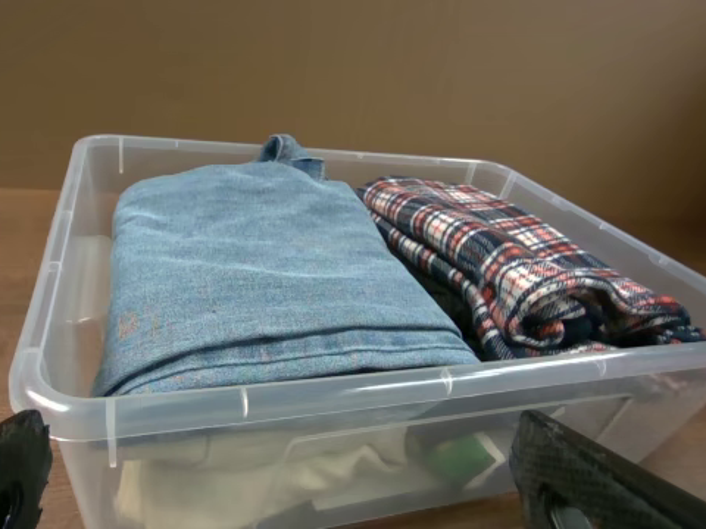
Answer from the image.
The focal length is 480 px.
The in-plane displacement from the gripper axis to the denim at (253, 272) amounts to 1.6cm left and 4.1cm down.
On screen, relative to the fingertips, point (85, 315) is higher.
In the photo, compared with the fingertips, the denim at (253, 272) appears higher.
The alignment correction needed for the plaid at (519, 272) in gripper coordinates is 12.5cm right and 4.2cm down.
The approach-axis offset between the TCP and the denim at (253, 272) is 15.2cm.
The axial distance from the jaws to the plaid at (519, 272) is 15.5cm.
